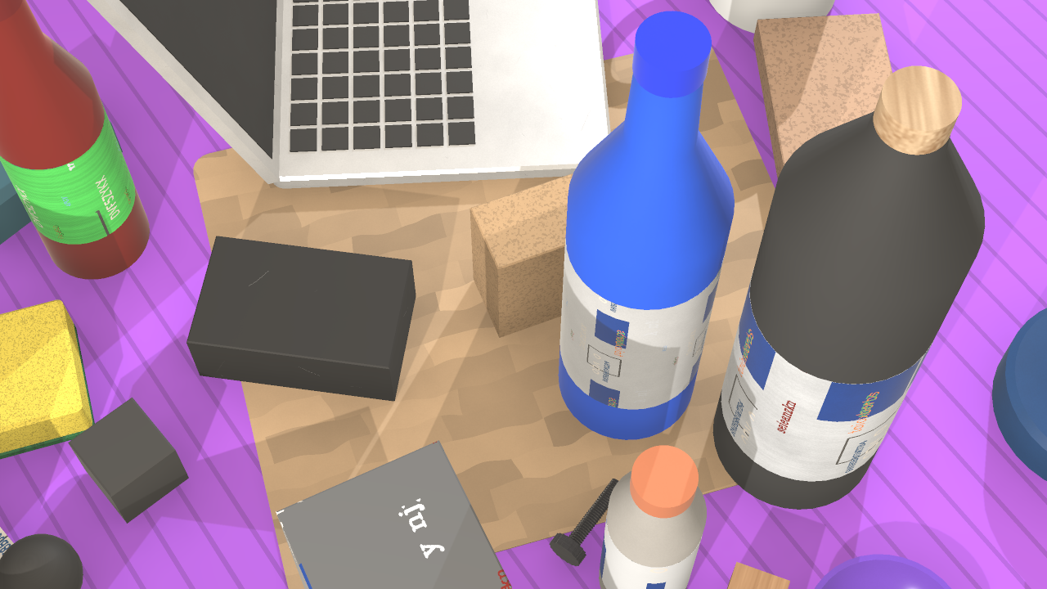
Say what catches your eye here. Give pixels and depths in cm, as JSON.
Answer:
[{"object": "box", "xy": [303, 318], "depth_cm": 84.1}]

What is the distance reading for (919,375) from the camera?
87.4 cm

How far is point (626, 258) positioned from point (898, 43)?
38.3 cm

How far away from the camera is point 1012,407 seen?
2.728ft

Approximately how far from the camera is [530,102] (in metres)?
0.95

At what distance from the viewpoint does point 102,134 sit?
2.676ft

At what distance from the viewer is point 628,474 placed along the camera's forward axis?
0.73 metres

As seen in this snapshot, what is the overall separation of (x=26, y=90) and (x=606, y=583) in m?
0.38

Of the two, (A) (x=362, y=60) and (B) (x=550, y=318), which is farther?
(A) (x=362, y=60)

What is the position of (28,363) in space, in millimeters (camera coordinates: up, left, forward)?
(-37, 267, 839)

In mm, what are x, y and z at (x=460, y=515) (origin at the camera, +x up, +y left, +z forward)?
(-89, 25, 623)

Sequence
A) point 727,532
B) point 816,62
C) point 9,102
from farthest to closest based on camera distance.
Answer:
point 816,62 → point 727,532 → point 9,102

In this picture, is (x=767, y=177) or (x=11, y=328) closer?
(x=11, y=328)

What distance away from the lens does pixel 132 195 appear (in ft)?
2.88

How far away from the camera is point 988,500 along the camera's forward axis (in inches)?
32.99

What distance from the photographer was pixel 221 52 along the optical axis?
2.897ft

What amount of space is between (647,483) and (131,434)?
28.5 cm

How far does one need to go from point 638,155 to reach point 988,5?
0.45 m
